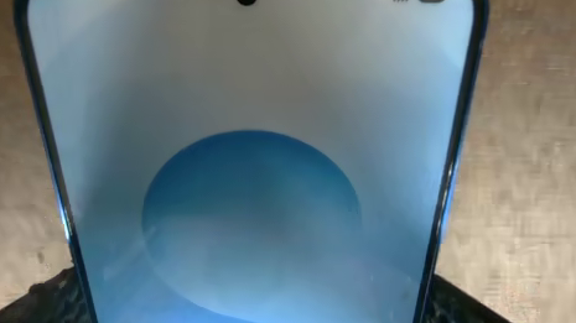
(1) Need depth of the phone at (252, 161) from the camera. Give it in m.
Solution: Looks like 0.071 metres.
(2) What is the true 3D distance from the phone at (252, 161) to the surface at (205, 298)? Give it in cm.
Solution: About 3.4 centimetres apart.
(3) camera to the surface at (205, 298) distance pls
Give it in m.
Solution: Estimated at 0.085 metres.
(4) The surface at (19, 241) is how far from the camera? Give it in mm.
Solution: I'd estimate 91 millimetres.
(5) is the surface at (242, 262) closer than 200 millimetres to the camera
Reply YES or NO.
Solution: YES
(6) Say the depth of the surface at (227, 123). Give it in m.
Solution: About 0.068 metres from the camera.
